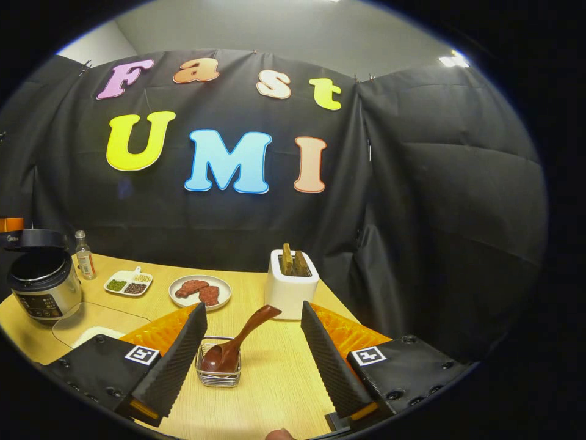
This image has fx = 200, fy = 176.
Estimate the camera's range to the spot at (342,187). ~94.5 centimetres
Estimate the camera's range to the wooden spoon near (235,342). ~24.3 centimetres
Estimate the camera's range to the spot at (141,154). ~59.8 centimetres
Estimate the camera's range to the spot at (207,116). ~68.9 centimetres
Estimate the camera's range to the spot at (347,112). ~94.7 centimetres
